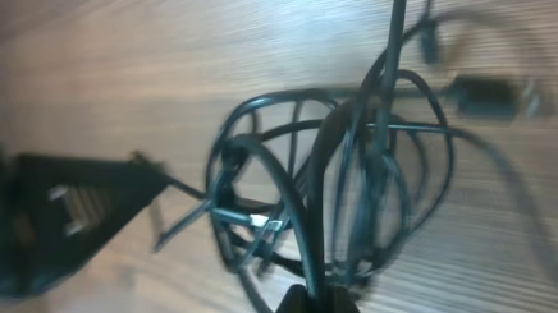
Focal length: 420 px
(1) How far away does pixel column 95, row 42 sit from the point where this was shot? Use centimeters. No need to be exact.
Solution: 53 cm or so.
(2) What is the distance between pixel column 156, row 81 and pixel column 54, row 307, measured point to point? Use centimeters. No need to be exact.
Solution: Roughly 57 cm in a straight line.
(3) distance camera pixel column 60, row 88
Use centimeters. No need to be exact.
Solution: 62 cm.
